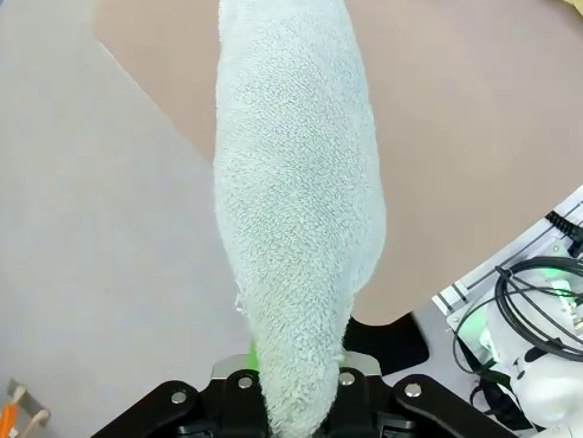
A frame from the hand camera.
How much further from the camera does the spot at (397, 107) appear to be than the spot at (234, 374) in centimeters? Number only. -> 35.0
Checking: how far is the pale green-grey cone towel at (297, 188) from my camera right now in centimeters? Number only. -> 13.0
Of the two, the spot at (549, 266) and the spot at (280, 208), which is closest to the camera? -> spot at (280, 208)
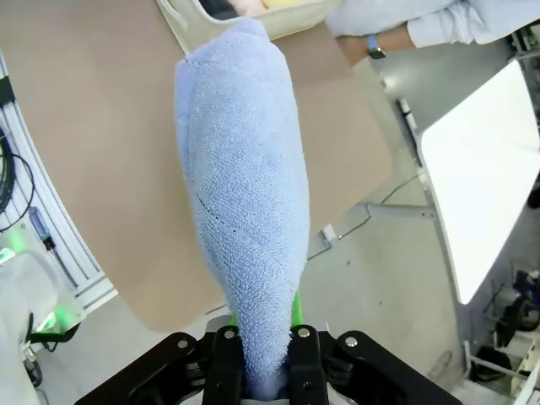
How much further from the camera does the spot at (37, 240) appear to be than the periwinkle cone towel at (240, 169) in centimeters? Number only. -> 35.1
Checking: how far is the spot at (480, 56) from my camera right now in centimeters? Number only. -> 241.8
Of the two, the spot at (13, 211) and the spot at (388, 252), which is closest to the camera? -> spot at (13, 211)
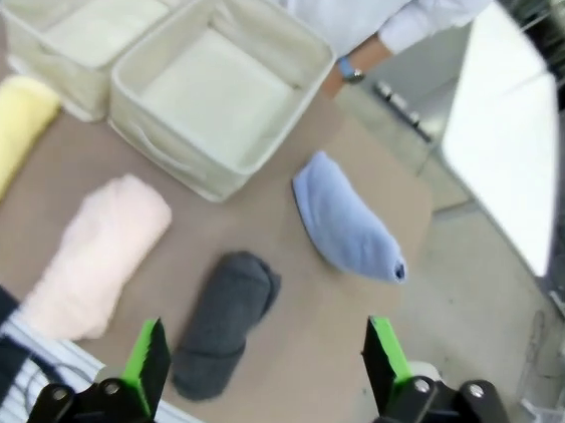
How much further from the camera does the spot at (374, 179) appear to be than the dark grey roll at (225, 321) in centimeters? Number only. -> 24.4
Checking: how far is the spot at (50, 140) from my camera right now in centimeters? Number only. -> 44.8
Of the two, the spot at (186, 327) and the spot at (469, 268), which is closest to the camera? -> spot at (186, 327)
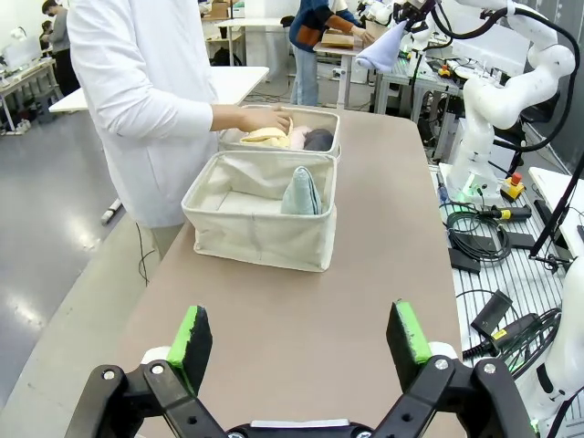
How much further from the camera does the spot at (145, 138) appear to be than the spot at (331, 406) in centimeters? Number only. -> 22.5
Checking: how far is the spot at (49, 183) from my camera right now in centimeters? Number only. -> 238.9
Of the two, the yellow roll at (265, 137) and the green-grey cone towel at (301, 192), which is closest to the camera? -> green-grey cone towel
